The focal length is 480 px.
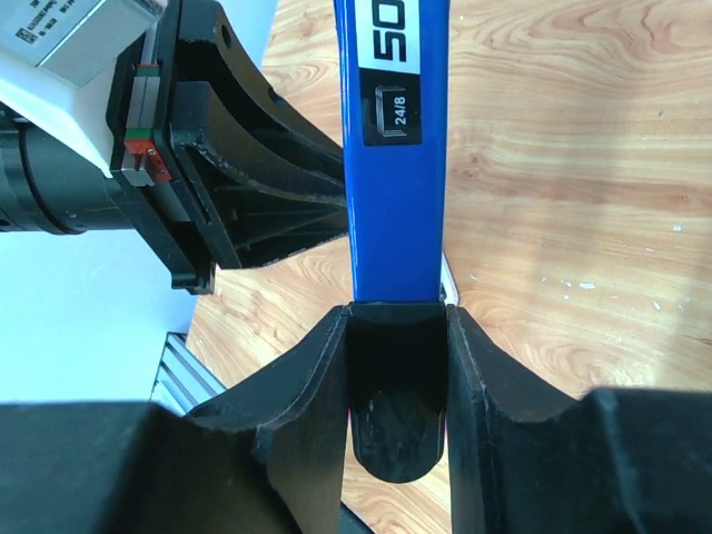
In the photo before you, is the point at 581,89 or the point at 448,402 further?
the point at 581,89

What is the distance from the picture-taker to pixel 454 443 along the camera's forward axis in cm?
11.6

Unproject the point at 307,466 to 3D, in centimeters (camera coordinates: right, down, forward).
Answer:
(-0.8, 3.5, 8.5)

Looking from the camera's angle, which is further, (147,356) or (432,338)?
(147,356)

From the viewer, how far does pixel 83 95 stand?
127 mm

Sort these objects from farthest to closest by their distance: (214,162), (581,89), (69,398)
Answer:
1. (69,398)
2. (581,89)
3. (214,162)

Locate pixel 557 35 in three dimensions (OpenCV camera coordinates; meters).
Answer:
(0.132, -0.152, 0.300)

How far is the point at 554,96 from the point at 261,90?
20.1 cm

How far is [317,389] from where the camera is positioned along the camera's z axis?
0.092 m

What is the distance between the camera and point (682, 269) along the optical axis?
221 millimetres

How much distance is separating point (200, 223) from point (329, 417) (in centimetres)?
10.2

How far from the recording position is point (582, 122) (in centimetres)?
27.6

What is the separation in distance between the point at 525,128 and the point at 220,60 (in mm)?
216

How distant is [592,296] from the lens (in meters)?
0.254

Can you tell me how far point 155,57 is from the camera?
0.154 m

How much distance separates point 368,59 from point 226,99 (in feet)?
0.296

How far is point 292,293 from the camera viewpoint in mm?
491

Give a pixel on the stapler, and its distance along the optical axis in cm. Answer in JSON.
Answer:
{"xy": [394, 167], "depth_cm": 11.2}
